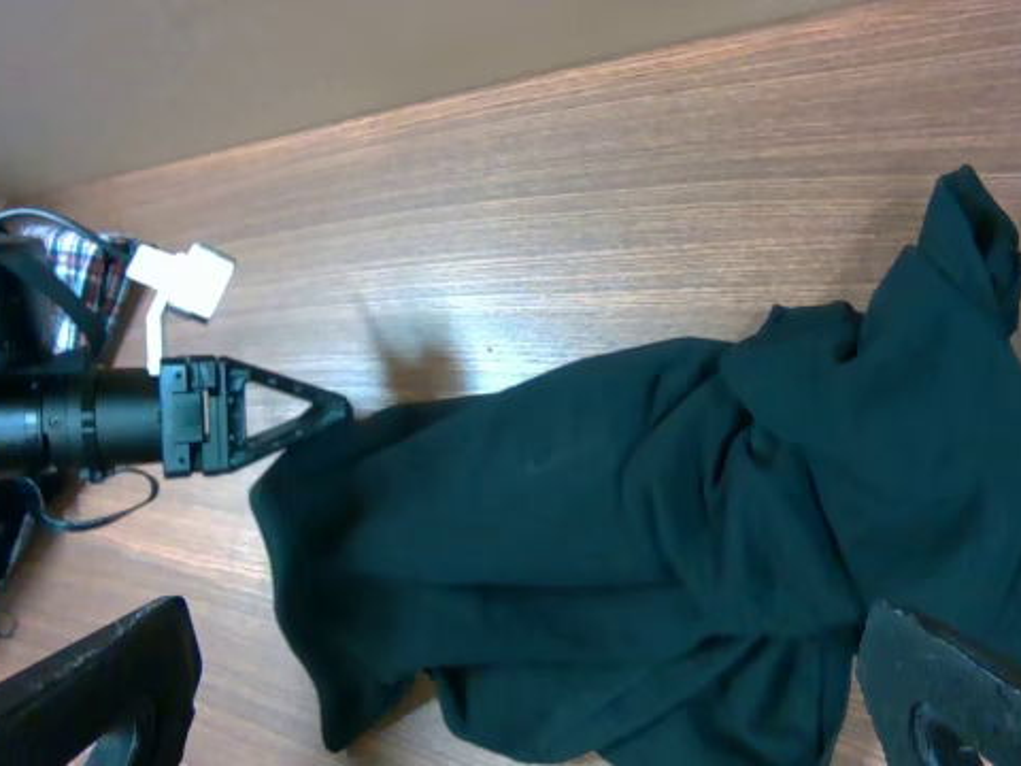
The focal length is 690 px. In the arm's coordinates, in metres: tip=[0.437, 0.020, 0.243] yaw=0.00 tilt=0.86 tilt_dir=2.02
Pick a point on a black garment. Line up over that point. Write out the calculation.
Black garment: at (605, 541)
Going straight down, the gripper lands at: (789, 622)
Offset right in the image: about -0.083 m
Offset up in the image: about 0.037 m
Image right, in the arm's axes = (cos(yaw), sin(yaw)) = (cos(0.00), sin(0.00)) = (1.000, 0.000)
Image up, in the arm's axes = (-sin(yaw), cos(yaw)) = (0.000, 1.000)
Move = offset right * image right + offset up * image up = -0.083 * (1.000, 0.000) + 0.037 * (0.000, 1.000) = (-0.083, 0.037) m
Goal = tip + move = (0.437, 0.020) + (-0.083, 0.037) = (0.354, 0.057) m
Length of the move = sqrt((-0.083)^2 + 0.037^2) = 0.091 m
Lined up before moving (within 0.02 m)? 0.091 >= 0.02, so no
